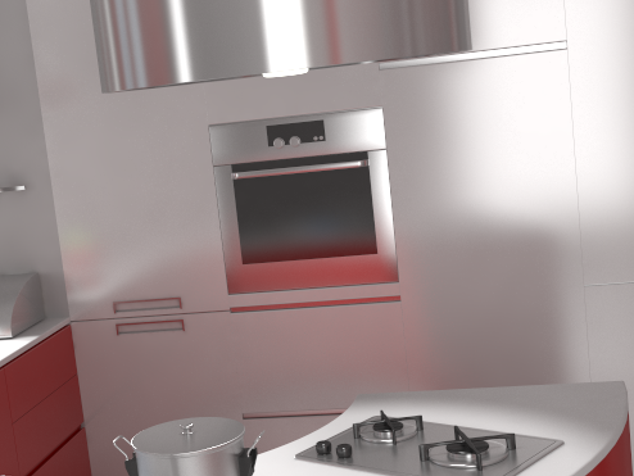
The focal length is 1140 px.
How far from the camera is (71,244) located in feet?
13.3

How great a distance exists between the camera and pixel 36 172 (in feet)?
13.2

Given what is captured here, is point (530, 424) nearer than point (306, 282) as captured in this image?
Yes

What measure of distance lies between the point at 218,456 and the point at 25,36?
256 centimetres

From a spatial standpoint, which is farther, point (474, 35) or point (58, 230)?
point (58, 230)

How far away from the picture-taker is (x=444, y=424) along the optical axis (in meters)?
2.42

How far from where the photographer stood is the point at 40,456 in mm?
3722

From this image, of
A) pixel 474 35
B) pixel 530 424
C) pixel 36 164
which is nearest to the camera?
pixel 530 424

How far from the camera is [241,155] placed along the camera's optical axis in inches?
154

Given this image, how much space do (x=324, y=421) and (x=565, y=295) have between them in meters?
0.93

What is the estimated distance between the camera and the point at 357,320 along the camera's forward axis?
12.9 ft

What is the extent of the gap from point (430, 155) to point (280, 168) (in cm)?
50

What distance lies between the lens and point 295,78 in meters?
3.84

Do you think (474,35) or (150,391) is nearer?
(474,35)

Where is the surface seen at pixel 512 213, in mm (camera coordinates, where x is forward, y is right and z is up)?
(3809, 642, 80)

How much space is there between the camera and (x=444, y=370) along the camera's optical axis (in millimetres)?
3921

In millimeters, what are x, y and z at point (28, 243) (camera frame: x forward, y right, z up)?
(4063, -1044, -18)

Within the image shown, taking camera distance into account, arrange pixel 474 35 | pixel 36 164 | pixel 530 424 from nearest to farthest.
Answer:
pixel 530 424, pixel 474 35, pixel 36 164

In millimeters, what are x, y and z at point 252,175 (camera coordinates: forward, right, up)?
(3873, -222, 214)

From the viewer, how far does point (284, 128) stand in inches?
153

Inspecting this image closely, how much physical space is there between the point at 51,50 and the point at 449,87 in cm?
138

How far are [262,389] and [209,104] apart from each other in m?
1.02

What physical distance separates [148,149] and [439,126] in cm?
100
